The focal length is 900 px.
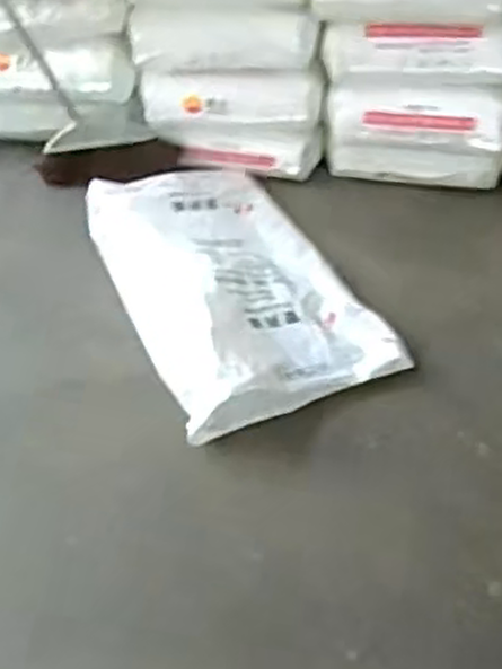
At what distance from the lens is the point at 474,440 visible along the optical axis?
5.220 ft

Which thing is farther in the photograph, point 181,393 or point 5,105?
point 5,105

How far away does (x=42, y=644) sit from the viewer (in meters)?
1.421

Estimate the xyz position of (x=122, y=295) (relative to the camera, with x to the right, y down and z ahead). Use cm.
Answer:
(-25.2, -7.9, 176.8)

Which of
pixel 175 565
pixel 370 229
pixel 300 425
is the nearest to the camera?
pixel 175 565

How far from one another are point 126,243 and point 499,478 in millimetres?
816

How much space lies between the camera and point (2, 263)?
183.9 centimetres

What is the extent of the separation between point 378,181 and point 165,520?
894 mm

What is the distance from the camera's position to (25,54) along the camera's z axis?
5.969 feet

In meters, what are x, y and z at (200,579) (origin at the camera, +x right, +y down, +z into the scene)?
(-0.079, 0.380, 1.474)

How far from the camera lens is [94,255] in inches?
71.61

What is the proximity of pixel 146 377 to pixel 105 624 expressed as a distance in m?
0.417

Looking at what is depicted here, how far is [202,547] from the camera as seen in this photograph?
150.1cm

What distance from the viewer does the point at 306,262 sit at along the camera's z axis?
70.18 inches

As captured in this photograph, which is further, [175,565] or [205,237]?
[205,237]

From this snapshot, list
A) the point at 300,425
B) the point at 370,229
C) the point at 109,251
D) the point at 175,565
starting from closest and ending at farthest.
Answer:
1. the point at 175,565
2. the point at 300,425
3. the point at 109,251
4. the point at 370,229

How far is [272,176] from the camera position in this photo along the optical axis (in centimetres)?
196.4

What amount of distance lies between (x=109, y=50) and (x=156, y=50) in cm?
9.8

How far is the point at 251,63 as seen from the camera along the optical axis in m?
1.818

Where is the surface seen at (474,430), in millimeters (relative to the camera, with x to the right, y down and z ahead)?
(391, 165, 1602)

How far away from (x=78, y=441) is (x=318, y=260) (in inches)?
22.51

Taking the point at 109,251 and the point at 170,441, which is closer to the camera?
the point at 170,441

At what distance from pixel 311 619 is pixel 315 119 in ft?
3.254
